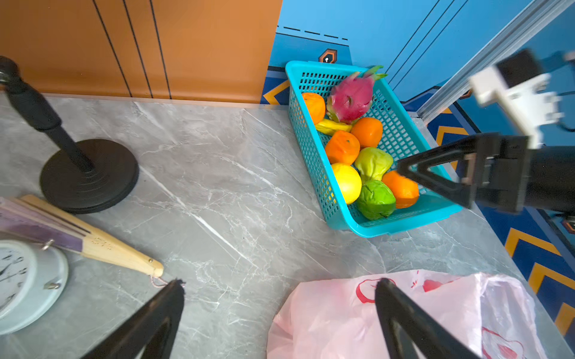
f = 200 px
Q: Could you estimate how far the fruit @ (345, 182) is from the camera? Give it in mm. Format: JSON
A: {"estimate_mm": 355}
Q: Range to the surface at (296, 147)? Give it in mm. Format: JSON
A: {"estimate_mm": 453}
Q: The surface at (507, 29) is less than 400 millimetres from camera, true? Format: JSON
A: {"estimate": false}
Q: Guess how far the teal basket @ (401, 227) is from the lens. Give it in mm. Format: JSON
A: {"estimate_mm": 298}
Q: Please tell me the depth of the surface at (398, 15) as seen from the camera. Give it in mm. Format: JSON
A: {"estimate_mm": 414}
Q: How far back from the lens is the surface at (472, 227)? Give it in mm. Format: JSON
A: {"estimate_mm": 492}
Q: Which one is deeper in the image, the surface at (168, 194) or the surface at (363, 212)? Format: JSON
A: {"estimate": "surface at (363, 212)"}
